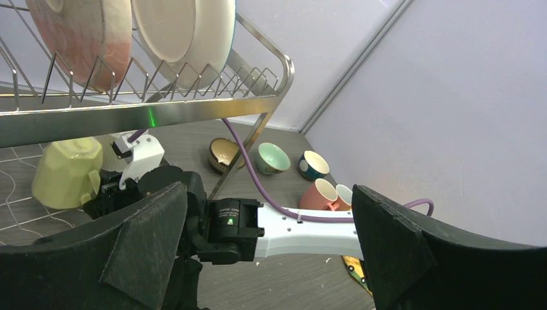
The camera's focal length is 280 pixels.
Operator: If this photo were printed as a transparency, would the white round dish at x=84, y=27 appear on the right or left when viewed face-down?
Robot: right
Operator: Turning the image 90 degrees counterclockwise, in which half would the dish rack at x=46, y=115 land, bottom or top?
Robot: bottom
